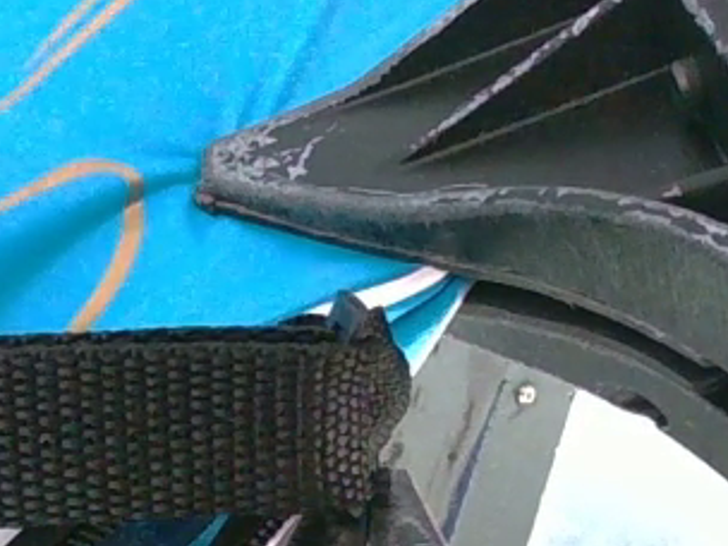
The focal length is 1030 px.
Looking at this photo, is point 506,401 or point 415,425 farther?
point 506,401

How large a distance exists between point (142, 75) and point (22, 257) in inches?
1.68

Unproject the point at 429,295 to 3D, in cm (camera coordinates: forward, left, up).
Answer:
(15.4, -1.0, -0.4)

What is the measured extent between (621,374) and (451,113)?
0.05 m

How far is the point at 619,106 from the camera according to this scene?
0.15 metres

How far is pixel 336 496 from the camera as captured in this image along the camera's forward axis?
0.393ft

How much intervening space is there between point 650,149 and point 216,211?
71 mm

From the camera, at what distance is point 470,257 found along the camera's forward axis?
0.15 metres

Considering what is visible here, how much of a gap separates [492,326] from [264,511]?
0.05 m

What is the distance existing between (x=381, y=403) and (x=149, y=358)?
0.094 ft

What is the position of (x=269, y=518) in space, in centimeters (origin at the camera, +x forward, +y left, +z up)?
(12.0, 1.1, -2.9)

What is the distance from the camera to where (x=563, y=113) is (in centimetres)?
15.4

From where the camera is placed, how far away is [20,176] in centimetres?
16.8

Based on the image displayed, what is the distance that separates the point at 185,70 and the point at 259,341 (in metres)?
0.09

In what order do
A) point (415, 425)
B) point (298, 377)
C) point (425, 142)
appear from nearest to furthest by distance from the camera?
point (298, 377) → point (425, 142) → point (415, 425)

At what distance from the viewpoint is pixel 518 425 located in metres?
0.47

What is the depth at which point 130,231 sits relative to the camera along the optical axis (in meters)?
0.17

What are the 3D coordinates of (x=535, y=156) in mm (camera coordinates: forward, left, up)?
(150, -25, 16)

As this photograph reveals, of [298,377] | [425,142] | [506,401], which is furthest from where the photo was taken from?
[506,401]

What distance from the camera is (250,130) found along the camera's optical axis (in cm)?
17.9

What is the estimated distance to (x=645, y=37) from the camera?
0.490 feet

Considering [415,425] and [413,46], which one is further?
[415,425]

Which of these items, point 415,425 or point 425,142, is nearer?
point 425,142
